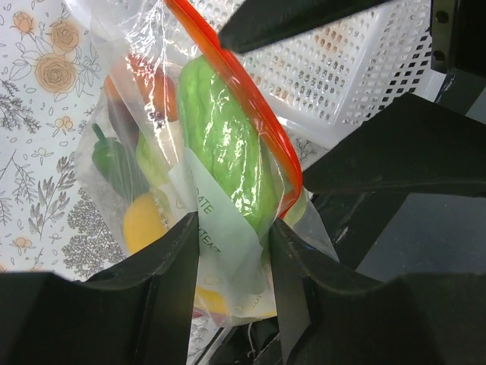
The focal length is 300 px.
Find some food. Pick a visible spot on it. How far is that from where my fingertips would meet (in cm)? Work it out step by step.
Where the fingertips would meet: pixel (234, 221), depth ≈ 14.9 cm
Food: pixel (220, 133), depth ≈ 13.6 cm
Forward = object depth - fingertip depth = 13.6 - 14.9 = -1.3 cm
Right of the fingertips ≈ -0.6 cm
Down from the fingertips ≈ -4.1 cm
Straight-line distance = √(forward² + right² + down²) = √((-1.3)² + (-0.6)² + (-4.1)²) = 4.3 cm
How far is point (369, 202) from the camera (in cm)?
43.2
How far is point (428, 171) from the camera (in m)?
0.131
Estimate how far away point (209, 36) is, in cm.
13.6
